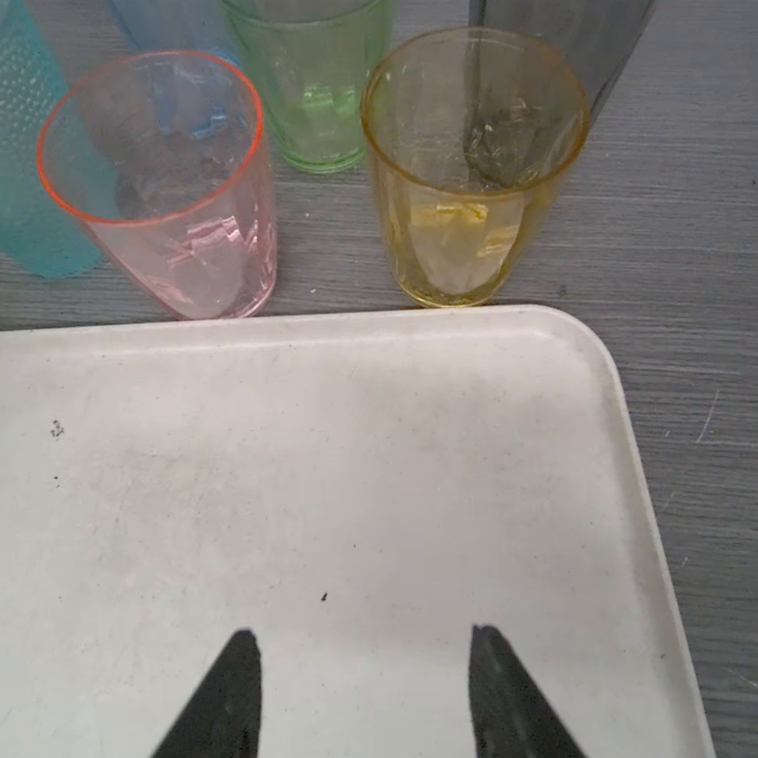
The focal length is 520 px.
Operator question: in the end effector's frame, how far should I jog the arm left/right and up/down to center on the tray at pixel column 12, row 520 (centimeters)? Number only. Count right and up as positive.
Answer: [-16.0, -7.5]
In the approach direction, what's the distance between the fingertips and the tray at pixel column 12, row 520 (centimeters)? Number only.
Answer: 10.8
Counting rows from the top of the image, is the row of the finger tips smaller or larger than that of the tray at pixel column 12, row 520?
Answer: larger
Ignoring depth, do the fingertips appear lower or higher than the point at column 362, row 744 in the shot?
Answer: higher
